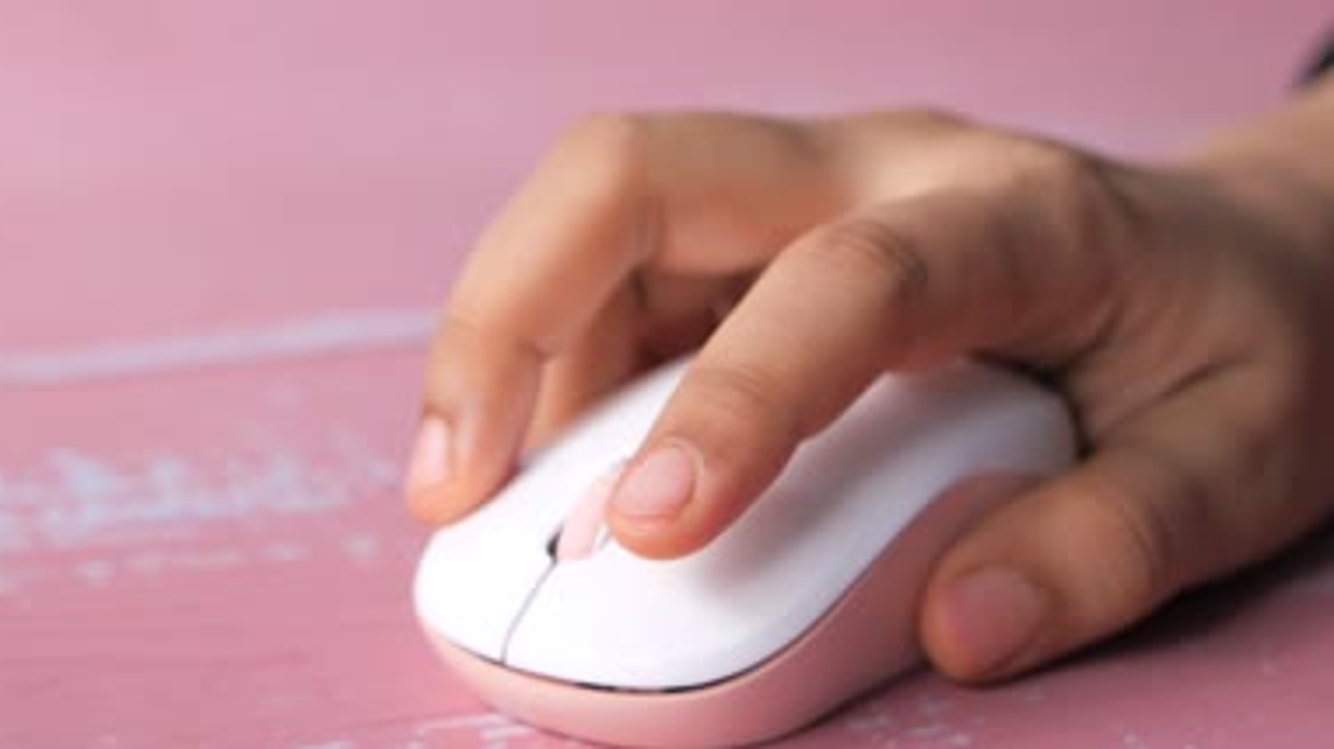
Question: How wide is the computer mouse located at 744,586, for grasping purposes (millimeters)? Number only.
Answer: 51

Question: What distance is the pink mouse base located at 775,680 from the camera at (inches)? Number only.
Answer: 19.1

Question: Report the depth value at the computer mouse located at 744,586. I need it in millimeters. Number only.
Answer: 483

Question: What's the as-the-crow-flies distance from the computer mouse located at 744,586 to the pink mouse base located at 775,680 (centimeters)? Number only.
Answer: 1.3

